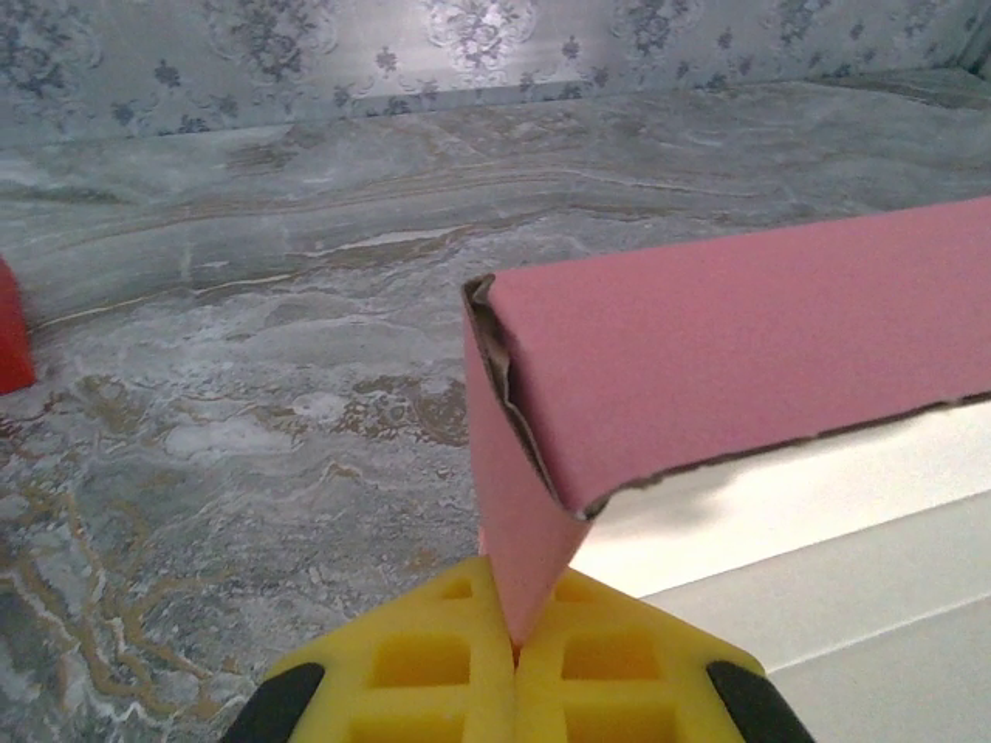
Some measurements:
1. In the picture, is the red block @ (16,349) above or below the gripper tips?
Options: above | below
above
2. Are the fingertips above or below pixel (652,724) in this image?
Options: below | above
above
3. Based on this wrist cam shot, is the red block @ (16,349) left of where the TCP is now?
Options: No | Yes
Yes
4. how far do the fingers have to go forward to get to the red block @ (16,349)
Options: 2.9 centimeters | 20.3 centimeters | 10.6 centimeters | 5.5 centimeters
10.6 centimeters
